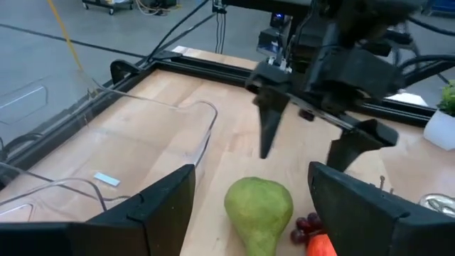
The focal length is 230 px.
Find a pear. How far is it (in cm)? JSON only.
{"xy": [259, 212], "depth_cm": 24.5}
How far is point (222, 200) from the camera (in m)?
0.322
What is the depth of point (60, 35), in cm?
275.6
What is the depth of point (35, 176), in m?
0.319
